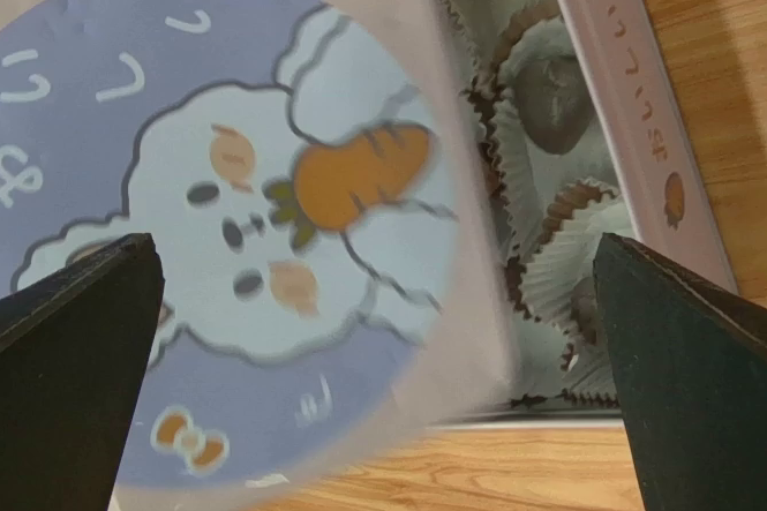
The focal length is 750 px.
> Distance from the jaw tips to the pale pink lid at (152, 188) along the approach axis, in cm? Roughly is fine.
5 centimeters
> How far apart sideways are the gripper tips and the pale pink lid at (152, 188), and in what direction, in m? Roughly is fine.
left: 0.07 meters
